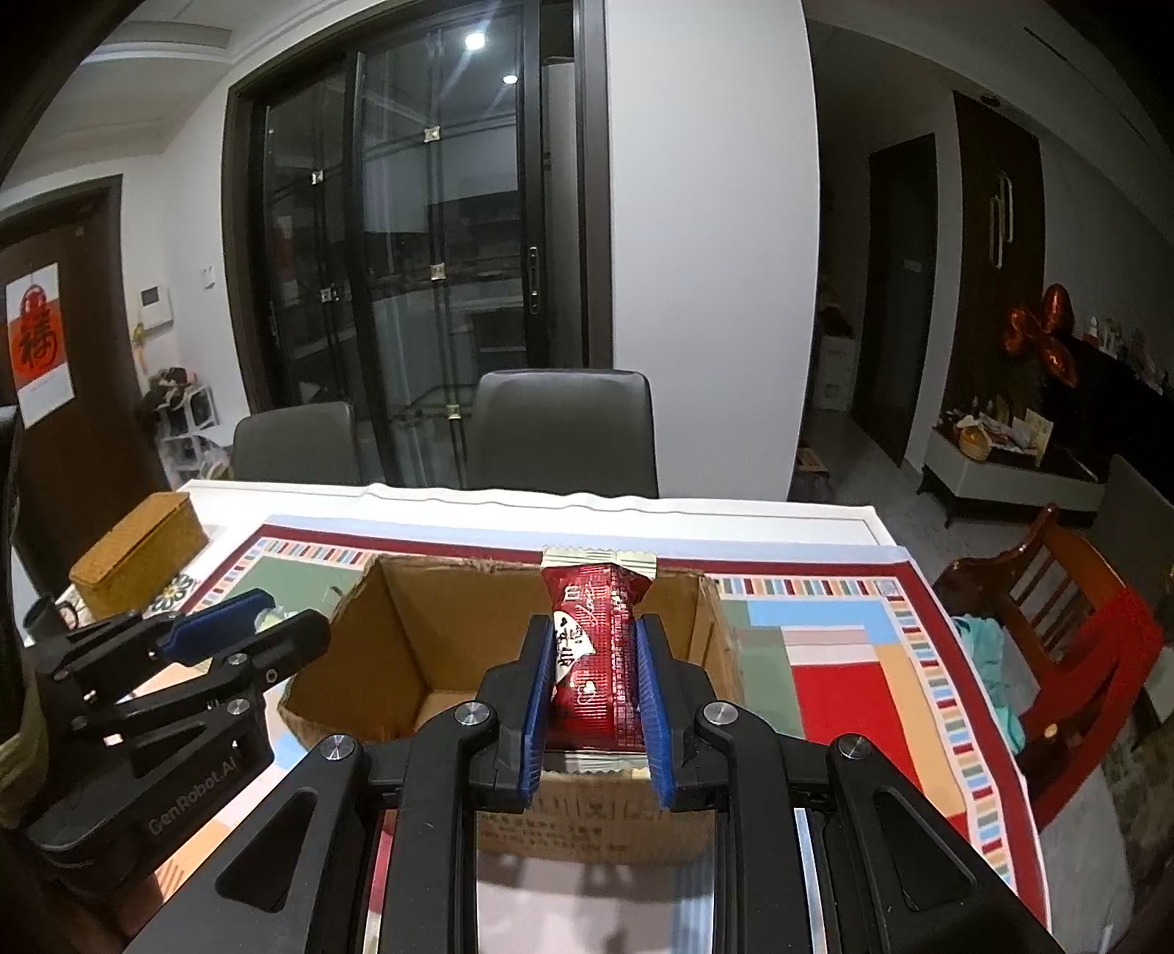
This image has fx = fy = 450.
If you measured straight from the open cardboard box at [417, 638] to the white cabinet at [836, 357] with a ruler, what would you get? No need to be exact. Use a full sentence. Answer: The open cardboard box at [417, 638] and the white cabinet at [836, 357] are 342 cm apart.
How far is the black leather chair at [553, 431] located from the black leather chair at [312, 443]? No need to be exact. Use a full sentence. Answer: The 3D distance between the black leather chair at [553, 431] and the black leather chair at [312, 443] comes to 50 cm.
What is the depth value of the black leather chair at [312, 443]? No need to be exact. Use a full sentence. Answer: The photo places the black leather chair at [312, 443] at a depth of 78 cm.
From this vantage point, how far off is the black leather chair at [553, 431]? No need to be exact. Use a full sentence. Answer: The photo places the black leather chair at [553, 431] at a depth of 88 cm.
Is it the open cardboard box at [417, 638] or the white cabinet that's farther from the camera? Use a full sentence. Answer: Between the white cabinet and the open cardboard box at [417, 638], the one that lies farther from the camera is the white cabinet.
